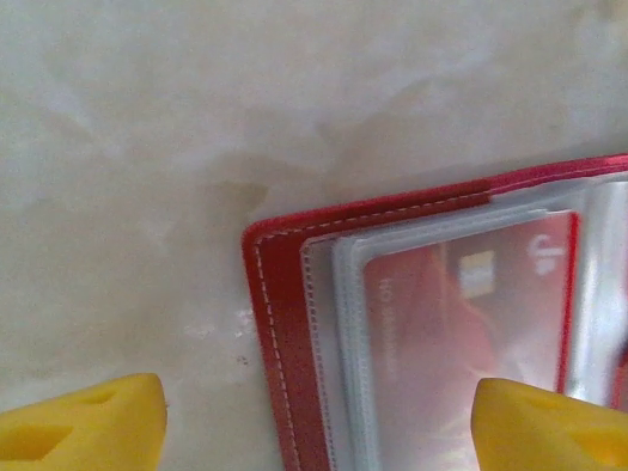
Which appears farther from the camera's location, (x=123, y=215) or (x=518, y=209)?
(x=518, y=209)

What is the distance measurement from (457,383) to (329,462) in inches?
1.64

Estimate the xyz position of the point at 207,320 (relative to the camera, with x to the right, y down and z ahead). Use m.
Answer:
(-0.024, 0.020, 0.108)

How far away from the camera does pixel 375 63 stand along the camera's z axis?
0.320 ft

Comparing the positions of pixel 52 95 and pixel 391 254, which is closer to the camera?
pixel 52 95

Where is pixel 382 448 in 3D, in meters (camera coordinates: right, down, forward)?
(0.019, 0.061, 0.134)

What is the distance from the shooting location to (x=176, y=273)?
103 mm

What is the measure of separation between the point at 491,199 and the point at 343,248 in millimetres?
39

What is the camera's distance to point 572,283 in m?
0.128

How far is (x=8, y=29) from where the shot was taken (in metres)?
0.081

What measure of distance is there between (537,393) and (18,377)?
106 millimetres

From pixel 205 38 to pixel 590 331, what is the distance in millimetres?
129

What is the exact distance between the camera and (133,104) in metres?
0.089

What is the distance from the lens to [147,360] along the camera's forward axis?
108mm

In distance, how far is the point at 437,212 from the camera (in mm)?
112

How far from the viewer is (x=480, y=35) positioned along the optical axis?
0.101 metres

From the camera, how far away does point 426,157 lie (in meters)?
0.107

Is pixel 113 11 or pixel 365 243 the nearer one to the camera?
pixel 113 11

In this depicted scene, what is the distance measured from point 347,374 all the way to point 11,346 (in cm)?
7.7

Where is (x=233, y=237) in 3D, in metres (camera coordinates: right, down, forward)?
(-0.017, 0.000, 0.103)
